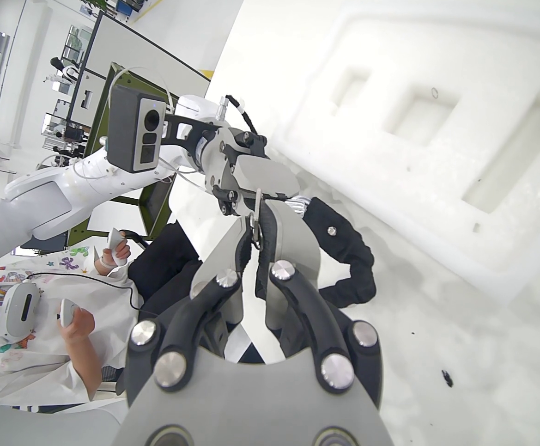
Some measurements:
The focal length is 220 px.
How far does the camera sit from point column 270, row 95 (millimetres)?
392 mm

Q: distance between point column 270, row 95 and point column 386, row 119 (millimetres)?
242 mm

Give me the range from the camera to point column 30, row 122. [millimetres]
3972 mm

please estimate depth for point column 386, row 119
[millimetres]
224 mm

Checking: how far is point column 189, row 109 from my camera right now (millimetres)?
306 mm

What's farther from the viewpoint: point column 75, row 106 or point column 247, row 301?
Point column 75, row 106

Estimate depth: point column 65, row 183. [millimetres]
303 mm

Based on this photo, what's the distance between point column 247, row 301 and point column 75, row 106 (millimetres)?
1871 mm

